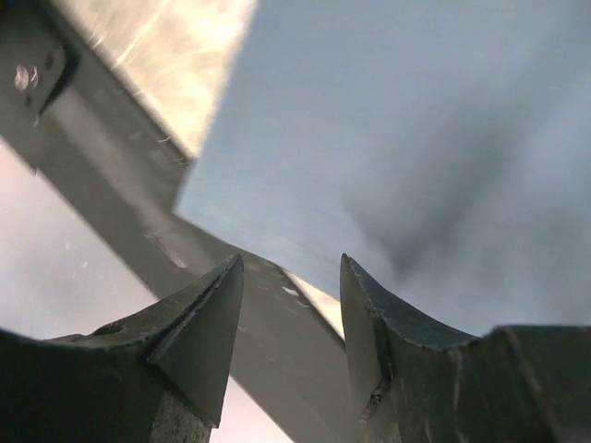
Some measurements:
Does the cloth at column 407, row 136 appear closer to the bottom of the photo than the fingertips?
No.
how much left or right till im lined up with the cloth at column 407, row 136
For the cloth: 6.1 centimeters to the right.
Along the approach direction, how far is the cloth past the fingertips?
That'd be 7.9 centimeters.
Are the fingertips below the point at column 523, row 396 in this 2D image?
No.
